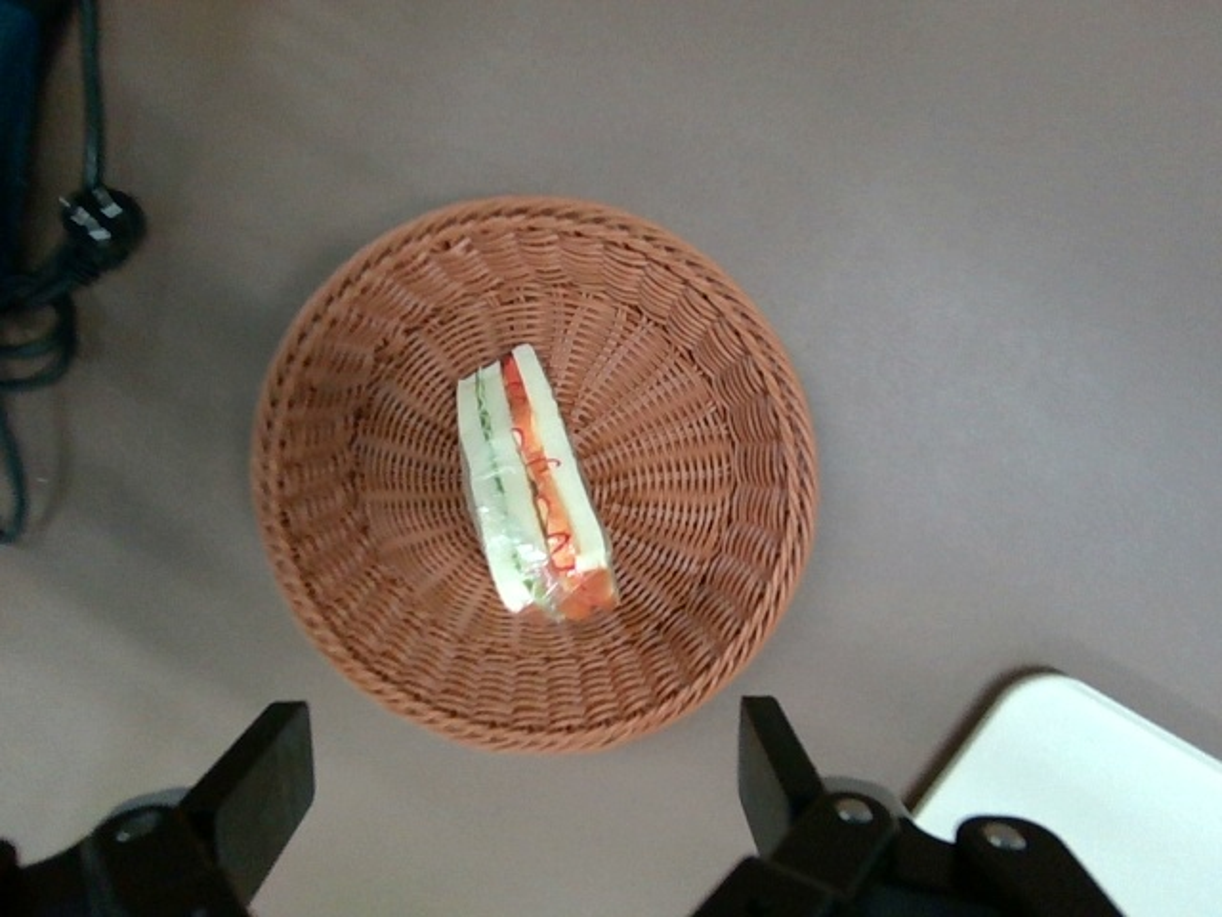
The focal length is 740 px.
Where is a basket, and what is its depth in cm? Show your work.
Position in the image: (726, 383)
Edge pixels: (334, 274), (734, 674)
Apparent span = √((734 - 334)² + (674 - 274)²) = 566 px
Physical span ≈ 28.9 cm
Distance = focal length × physical span / apparent span = 740 × 28.9 / 566 = 37.8 cm
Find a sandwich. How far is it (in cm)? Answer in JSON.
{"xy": [531, 488], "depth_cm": 34.2}
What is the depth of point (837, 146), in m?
0.391
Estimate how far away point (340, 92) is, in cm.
40.2
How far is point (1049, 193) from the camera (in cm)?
38.9
